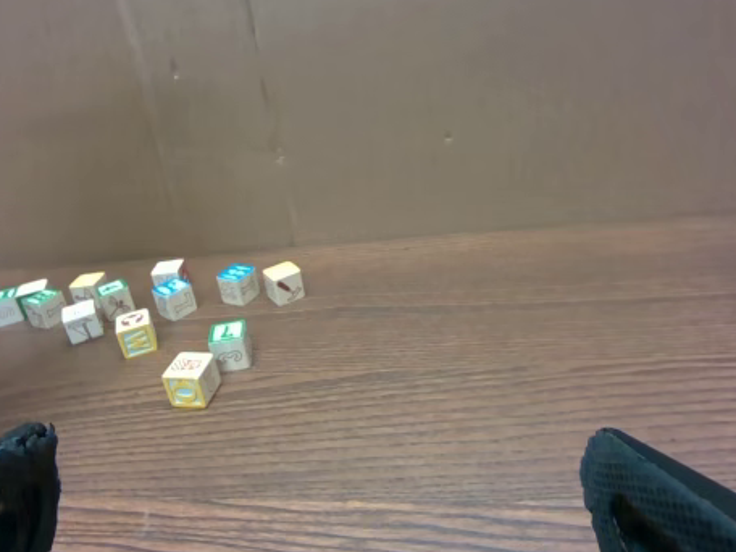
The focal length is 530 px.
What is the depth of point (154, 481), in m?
0.341
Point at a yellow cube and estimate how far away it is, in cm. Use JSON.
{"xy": [134, 328], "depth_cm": 47.1}
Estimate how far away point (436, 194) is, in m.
0.605
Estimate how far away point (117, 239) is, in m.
0.699
